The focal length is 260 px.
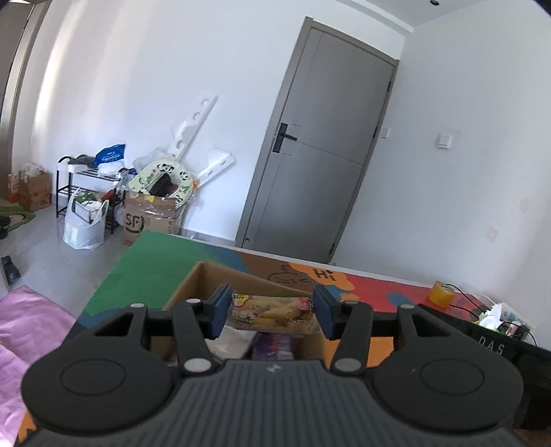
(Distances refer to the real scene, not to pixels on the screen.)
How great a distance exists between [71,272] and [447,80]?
100.90 inches

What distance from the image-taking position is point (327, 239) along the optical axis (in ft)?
7.204

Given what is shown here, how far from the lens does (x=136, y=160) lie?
4.756ft

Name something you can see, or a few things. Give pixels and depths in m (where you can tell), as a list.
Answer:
- black case [496, 338]
- tissue pack [497, 315]
- open cardboard box [206, 279]: 0.301 m
- yellow tape roll [442, 293]: 0.596 m

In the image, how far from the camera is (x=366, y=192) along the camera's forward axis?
6.246 ft

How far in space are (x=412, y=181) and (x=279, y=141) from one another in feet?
3.242

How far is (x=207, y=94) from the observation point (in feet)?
5.310

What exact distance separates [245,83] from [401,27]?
56.97 inches

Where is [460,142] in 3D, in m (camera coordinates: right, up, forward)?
(0.967, 0.457, 1.015)

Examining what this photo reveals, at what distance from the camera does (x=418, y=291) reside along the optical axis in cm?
66.1

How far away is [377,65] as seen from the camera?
165.7 cm

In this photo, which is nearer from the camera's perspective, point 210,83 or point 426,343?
point 426,343

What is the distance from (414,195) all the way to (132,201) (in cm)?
177.3

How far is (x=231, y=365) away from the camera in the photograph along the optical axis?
5.9 cm

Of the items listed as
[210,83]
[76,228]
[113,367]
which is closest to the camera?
[113,367]

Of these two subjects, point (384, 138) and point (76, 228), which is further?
point (384, 138)

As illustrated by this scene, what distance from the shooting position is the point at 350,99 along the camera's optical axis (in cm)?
175.9

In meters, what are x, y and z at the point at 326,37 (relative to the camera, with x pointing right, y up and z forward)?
(0.402, 1.490, 1.540)
